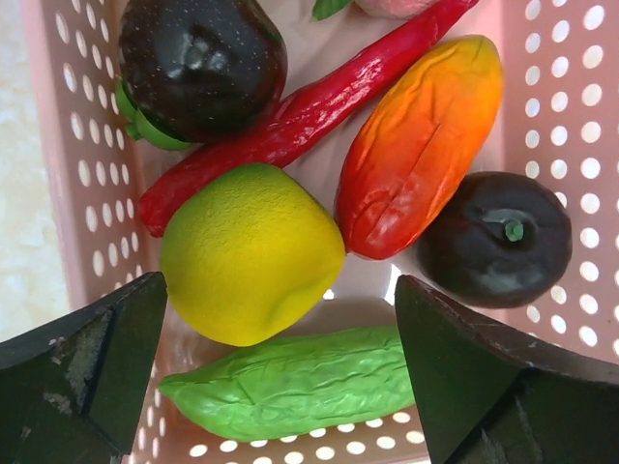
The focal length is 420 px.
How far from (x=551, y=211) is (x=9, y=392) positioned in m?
0.190

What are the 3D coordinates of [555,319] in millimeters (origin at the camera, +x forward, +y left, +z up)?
(212, -119, -43)

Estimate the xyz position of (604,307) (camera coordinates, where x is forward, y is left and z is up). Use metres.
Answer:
(0.186, -0.124, -0.032)

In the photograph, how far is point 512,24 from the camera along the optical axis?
21.5 cm

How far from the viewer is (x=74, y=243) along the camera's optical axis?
0.120m

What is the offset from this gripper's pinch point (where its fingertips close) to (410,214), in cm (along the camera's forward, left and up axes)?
(2.3, -5.2, 2.7)

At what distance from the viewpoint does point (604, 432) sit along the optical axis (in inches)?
2.23

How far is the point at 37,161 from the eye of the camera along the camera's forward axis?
186mm

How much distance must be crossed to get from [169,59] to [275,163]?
0.206 feet

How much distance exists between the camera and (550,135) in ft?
0.656

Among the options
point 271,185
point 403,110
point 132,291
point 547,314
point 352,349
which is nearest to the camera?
point 132,291

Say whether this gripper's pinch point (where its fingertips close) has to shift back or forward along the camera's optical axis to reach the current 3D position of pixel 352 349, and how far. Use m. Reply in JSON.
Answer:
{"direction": "forward", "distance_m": 0.044}

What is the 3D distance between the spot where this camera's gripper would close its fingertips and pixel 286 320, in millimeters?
21

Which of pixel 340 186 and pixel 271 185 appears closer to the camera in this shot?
pixel 271 185

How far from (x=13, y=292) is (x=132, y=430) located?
12.5cm

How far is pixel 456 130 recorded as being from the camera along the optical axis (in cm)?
16.8

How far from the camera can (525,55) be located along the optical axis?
20.9 centimetres

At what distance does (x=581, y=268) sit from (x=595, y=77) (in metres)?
0.080

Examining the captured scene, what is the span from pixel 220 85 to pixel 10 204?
0.410 feet

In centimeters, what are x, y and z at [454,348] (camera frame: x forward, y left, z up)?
(10.1, -3.4, -2.7)

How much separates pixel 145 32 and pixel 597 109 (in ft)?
0.585

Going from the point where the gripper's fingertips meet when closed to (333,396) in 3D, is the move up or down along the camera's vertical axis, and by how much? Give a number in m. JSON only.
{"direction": "down", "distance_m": 0.053}

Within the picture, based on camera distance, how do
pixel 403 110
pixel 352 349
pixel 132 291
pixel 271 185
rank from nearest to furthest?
pixel 132 291 < pixel 271 185 < pixel 403 110 < pixel 352 349

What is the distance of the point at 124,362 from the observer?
10.8 cm

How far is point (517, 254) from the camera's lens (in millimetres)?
176

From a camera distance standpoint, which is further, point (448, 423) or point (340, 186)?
point (340, 186)

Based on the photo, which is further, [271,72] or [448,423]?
[271,72]
